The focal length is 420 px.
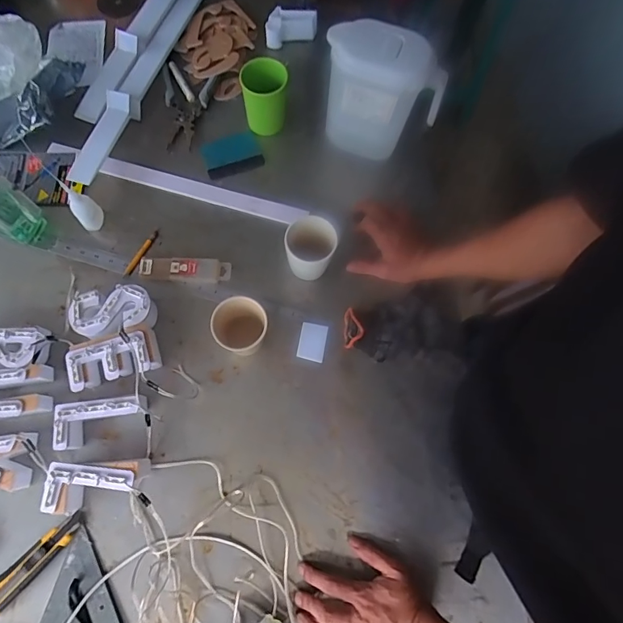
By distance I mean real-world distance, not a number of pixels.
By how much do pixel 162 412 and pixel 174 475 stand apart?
86 mm

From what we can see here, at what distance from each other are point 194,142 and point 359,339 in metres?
0.457

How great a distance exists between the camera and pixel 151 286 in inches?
25.19

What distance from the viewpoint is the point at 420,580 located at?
1.827ft

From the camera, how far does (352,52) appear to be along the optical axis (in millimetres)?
569

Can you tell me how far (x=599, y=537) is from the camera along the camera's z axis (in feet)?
0.842

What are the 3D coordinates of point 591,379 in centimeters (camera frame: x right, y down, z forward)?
(18.1, 4.4, 28.5)

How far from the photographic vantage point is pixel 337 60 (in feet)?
1.920

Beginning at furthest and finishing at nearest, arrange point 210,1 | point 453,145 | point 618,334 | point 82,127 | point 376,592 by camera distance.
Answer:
point 453,145 > point 210,1 > point 82,127 > point 376,592 > point 618,334

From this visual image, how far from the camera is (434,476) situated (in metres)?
0.591

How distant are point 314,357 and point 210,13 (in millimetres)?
748

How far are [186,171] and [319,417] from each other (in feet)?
1.542

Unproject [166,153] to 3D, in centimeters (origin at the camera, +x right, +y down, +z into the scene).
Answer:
(-25.9, -28.2, 72.1)

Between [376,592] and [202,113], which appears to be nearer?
[376,592]

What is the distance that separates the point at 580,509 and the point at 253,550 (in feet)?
1.363

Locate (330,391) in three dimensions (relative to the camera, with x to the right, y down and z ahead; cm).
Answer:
(2.6, 11.6, 61.7)

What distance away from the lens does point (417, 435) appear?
60.3cm

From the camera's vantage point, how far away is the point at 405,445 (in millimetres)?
602

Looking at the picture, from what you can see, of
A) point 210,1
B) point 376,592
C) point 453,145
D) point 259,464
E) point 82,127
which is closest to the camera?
point 376,592

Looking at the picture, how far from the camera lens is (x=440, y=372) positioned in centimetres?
61.9

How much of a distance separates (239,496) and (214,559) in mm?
81

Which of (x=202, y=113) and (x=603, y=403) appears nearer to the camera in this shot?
(x=603, y=403)

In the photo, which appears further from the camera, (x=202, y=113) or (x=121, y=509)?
(x=202, y=113)
